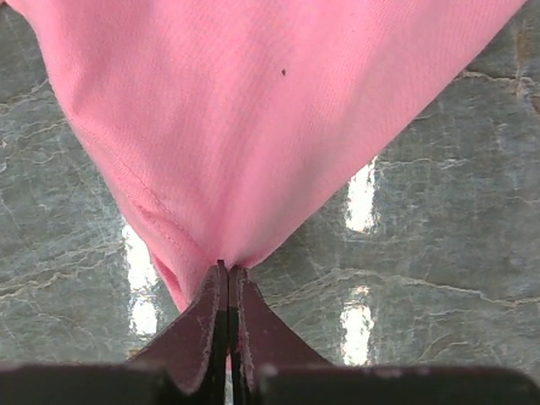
- How far back from the lens is the spot at pixel [163, 251]?
- 15 cm, roughly.
- How far does the camera sit from the spot at pixel [68, 360]?
- It's roughly 18 cm from the lens.
- Estimate the camera's range to the spot at pixel [11, 327].
- Roughly 18 cm.
- how about the spot at pixel [123, 388], is it farther than 1.5 cm from the camera
- yes
- how far is the spot at pixel [11, 327] from the spot at pixel [123, 388] in real life
- It's about 17 cm.
- If you stretched a string from the spot at pixel [68, 360] straight to the spot at pixel [518, 153], how long would it be?
- roughly 18 cm
